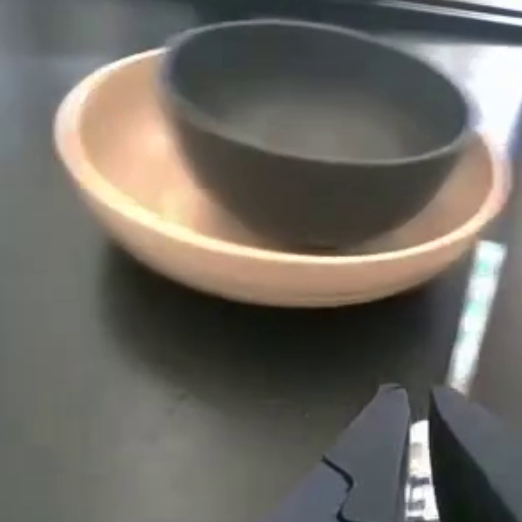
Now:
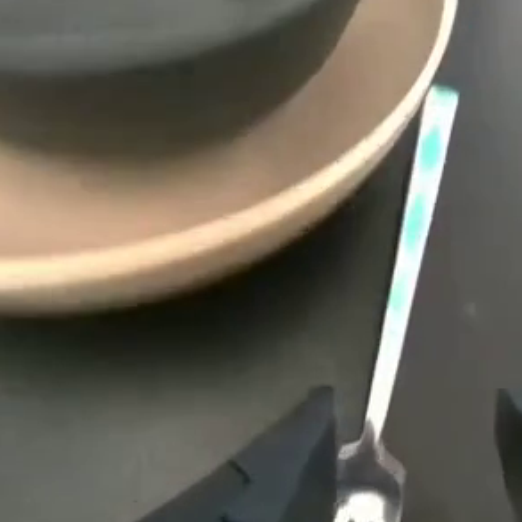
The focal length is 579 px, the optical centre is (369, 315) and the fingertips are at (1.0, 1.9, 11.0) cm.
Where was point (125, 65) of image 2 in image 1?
[342, 168]
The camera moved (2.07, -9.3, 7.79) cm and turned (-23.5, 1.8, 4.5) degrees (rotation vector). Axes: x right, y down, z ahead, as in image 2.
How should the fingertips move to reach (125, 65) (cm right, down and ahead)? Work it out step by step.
Same point in image 1: (342, 168)
Lens distortion: small
Corrected for the turn = (342, 168) rotated by (23.5, -1.8, -4.5) degrees = (290, -129)
Parallax in y = -129 − 65 = -194 px
Pixels from centre = -129 − 315 = -444 px
Depth = (focal length × move down − pixels from centre × move ahead) ÷ parallax = (579 × (-9.3) − (-444) × 7.79) ÷ (-194) = (-5384.7 − (-3458.76)) ÷ (-194) = -1925.94 ÷ (-194) = 9.9 cm
Right of the camera = (x − centre x) × depth ÷ focal length = (125 − 369) × 9.9 ÷ 579 = -4.2 cm
Down from the camera = (y − centre y) × depth ÷ focal length = (65 − 315) × 9.9 ÷ 579 = -4.3 cm
Offset = (right, down, depth) − fingertips = (-4.2, -4.3, 9.9) − (1.0, 1.9, 11.0) = (-5.2, -6.2, -1.1) cm
Is that point where the fingertips would close? no
